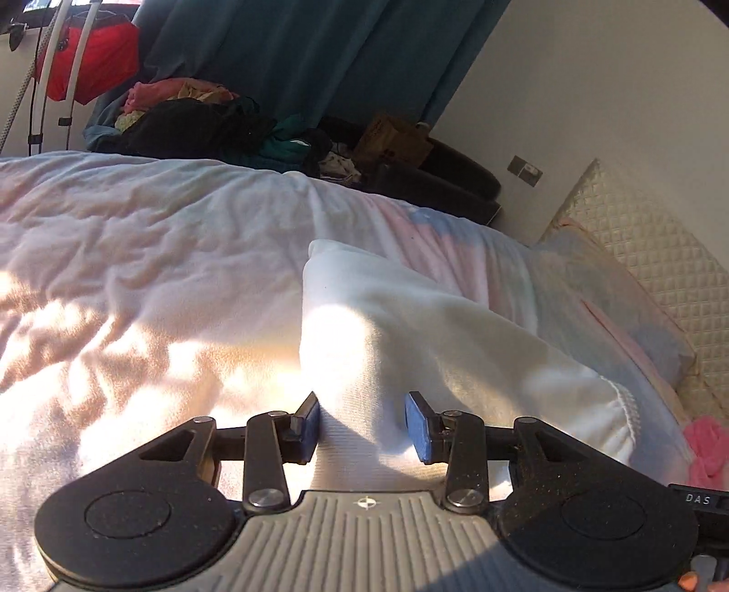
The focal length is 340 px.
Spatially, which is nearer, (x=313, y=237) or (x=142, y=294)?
(x=142, y=294)

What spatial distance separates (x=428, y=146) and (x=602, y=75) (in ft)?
2.991

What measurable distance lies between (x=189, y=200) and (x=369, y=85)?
1.389 meters

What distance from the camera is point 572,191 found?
3.679ft

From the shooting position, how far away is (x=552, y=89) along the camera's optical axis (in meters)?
1.103

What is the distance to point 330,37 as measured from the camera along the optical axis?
1.068 metres

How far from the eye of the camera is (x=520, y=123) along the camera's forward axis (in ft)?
4.181

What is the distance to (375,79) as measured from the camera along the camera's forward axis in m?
1.322

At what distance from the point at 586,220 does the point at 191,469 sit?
143.0cm

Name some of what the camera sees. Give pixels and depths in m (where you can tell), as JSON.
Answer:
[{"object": "white fleece garment", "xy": [409, 328]}, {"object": "bed", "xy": [136, 237], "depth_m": 0.272}]

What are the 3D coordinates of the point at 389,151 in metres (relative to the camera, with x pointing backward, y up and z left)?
(-1.348, 0.719, -0.092)

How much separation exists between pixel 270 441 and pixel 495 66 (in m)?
1.920

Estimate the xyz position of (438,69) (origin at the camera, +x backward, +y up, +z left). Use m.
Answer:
(-1.389, 1.283, -0.364)

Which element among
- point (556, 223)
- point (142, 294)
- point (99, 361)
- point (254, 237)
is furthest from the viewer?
point (556, 223)

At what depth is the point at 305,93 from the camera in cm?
123.3

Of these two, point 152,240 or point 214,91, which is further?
point 214,91

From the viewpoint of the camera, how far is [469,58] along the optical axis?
1.373 meters

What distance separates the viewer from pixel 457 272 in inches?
20.47
